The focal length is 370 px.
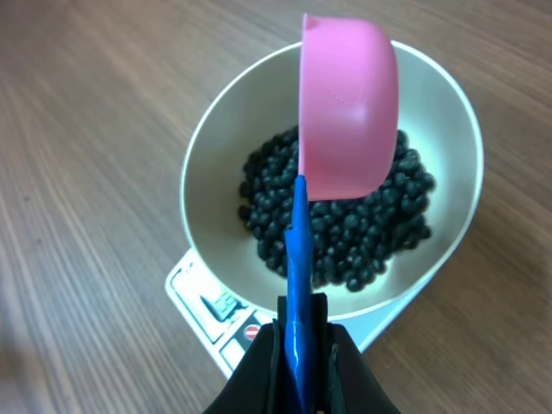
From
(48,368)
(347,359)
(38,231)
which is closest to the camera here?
(347,359)

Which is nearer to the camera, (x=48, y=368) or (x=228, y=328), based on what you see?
(x=228, y=328)

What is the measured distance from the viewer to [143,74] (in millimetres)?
438

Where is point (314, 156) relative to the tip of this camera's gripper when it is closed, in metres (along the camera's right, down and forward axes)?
(0.007, -0.053, 0.042)

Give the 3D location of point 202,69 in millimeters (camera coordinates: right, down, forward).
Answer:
(-77, -147, 405)

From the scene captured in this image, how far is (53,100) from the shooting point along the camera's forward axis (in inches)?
19.07

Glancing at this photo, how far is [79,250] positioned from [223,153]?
0.223 m

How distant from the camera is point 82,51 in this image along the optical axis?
497mm

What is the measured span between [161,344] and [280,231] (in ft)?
0.512

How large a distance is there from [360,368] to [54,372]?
0.377 m

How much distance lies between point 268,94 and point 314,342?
0.204 metres

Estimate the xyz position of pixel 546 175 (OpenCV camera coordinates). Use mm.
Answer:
(191, -22, 247)

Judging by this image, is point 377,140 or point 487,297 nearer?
point 377,140

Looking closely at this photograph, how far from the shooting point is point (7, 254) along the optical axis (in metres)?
0.426

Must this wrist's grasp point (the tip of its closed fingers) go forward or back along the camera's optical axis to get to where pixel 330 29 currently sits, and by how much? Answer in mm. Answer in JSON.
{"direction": "forward", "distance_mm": 47}

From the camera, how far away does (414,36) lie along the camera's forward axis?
1.054 feet

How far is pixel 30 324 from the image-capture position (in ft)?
1.255

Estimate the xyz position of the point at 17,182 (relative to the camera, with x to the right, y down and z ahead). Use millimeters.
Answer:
(-301, -29, 460)

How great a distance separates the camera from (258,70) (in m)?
0.242

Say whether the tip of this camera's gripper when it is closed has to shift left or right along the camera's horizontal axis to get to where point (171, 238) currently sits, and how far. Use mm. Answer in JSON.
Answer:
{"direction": "left", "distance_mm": 102}

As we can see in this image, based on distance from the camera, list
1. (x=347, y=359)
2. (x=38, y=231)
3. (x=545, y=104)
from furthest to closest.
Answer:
(x=38, y=231), (x=545, y=104), (x=347, y=359)

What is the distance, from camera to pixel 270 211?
0.255 m

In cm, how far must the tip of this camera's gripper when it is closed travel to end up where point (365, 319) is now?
16.1

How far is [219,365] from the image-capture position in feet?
0.915

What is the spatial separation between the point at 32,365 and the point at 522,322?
41.6cm

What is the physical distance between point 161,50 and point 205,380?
0.356 meters

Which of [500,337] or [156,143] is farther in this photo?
[156,143]
